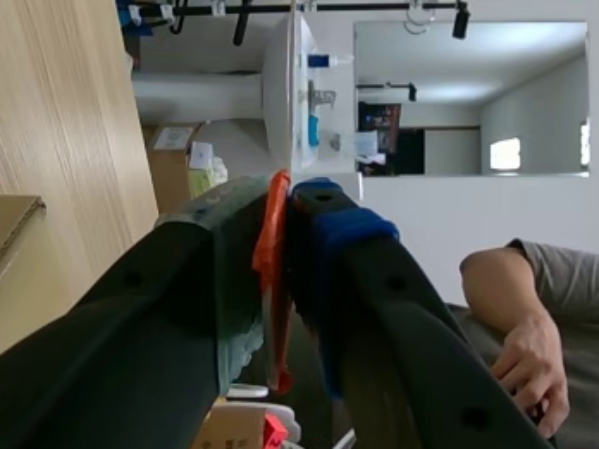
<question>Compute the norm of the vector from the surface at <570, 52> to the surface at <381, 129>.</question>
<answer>0.78 m.</answer>
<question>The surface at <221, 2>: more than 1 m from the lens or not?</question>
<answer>Yes.</answer>
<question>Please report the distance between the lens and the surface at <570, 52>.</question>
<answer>2.43 m.</answer>
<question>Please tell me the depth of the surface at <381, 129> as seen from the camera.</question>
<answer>2.63 m.</answer>
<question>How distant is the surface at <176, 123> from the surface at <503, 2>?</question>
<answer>1.24 m.</answer>
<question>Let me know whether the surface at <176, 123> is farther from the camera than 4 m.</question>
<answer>No.</answer>
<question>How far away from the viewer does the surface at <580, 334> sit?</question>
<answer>0.95 m.</answer>
